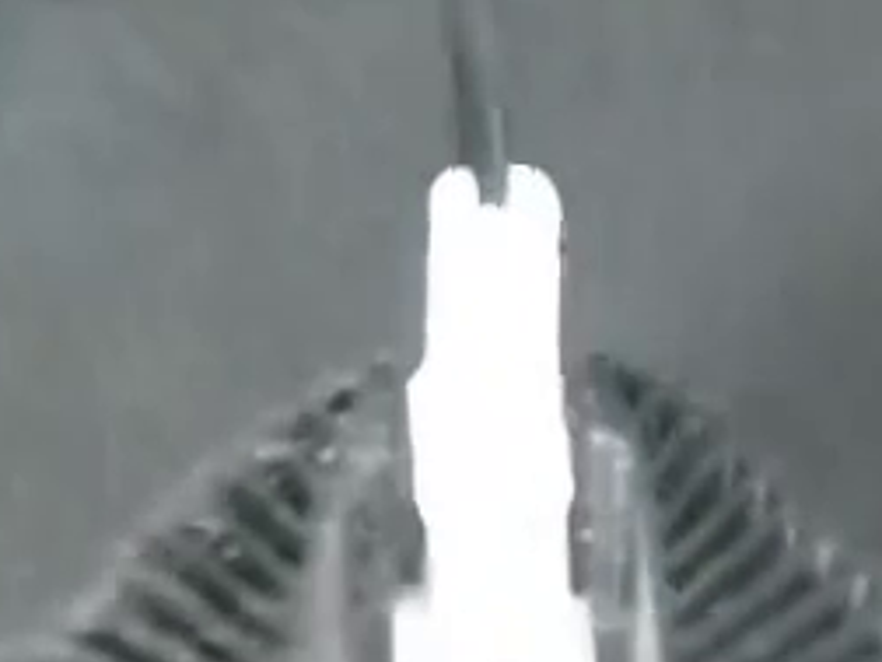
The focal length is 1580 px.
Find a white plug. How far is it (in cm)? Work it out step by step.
Pixel: (488, 295)
Opposite edges: (411, 483), (572, 483)
Apparent size = 572 − 411 = 161 px
Actual size ≈ 1.2 cm
Distance from the camera = focal length × actual size ÷ apparent size = 1580 × 1.2 ÷ 161 = 11.8 cm
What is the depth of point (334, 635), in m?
0.10
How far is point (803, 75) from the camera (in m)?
0.18
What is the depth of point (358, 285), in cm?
18.2
